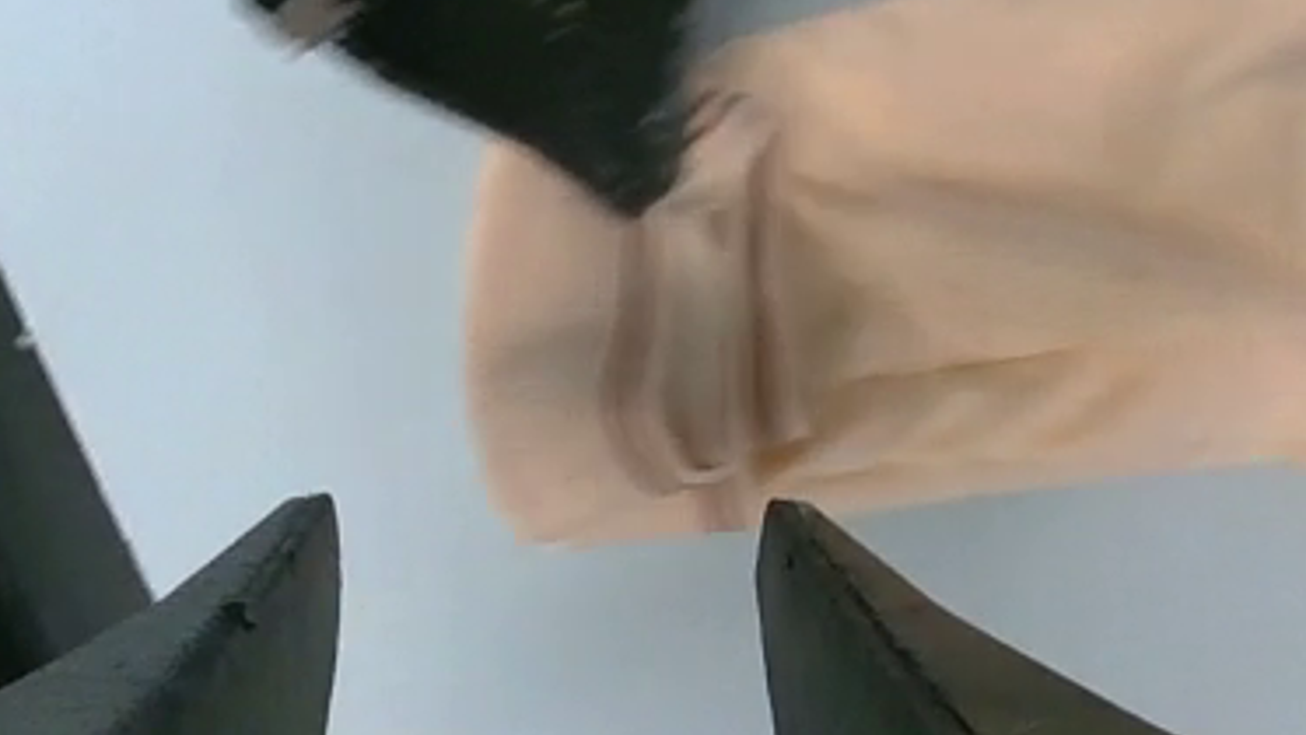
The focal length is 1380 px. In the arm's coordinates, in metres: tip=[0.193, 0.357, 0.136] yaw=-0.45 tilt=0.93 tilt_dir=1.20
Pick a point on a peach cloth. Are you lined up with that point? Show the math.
Peach cloth: pixel (1167, 204)
Spot straight below the gripper: (606, 492)
Error right in the image ≈ 0.093 m
Error up in the image ≈ 0.046 m
Image right, in the arm's axes = (cos(yaw), sin(yaw)) = (cos(-0.45), sin(-0.45)) = (0.900, -0.435)
Image up, in the arm's axes = (-sin(yaw), cos(yaw)) = (0.435, 0.900)
Move = error right × image right + error up × image up = 0.093 × (0.900, -0.435) + 0.046 × (0.435, 0.900) = (0.104, 0.001) m
Target = tip + move = (0.193, 0.357) + (0.104, 0.001) = (0.297, 0.358) m
Length of the move = √(0.104² + 0.001²) = 0.104 m
Lined up (within 0.02 m)? 0.104 ≥ 0.02, so no
